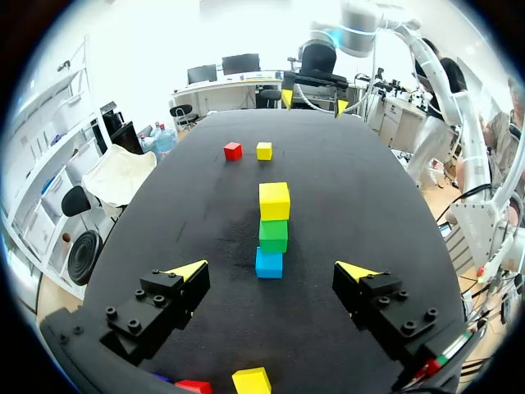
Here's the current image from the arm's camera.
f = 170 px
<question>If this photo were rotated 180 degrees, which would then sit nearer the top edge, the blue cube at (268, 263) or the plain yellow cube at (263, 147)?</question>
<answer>The blue cube</answer>
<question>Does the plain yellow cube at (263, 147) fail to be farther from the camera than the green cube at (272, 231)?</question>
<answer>No</answer>
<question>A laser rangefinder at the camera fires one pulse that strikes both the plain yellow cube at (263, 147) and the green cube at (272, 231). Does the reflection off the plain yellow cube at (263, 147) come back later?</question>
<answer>Yes</answer>
